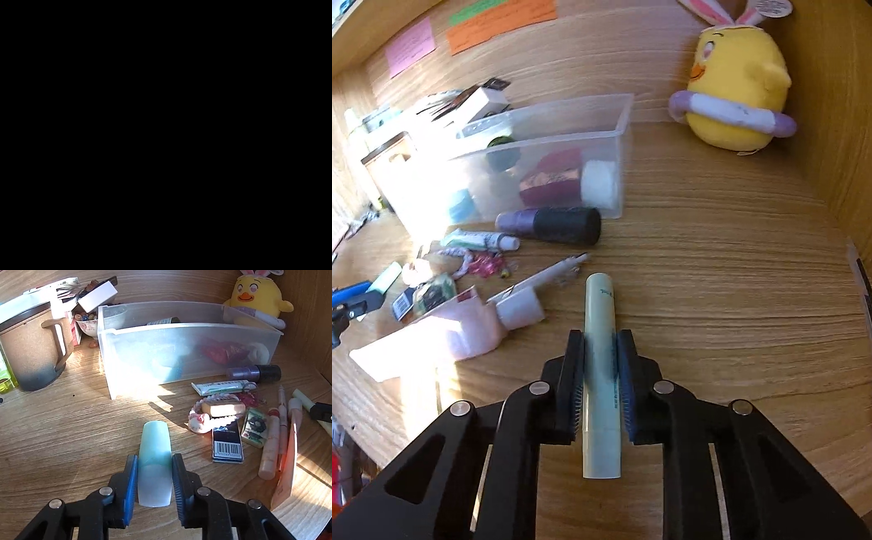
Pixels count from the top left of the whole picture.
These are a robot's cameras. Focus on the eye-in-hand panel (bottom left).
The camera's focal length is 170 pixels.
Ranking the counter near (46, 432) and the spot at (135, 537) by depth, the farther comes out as the counter near (46, 432).
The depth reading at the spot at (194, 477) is 9 cm.
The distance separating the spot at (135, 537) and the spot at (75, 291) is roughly 37 cm.
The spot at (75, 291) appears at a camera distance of 23 cm.
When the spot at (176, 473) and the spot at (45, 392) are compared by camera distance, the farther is the spot at (45, 392).
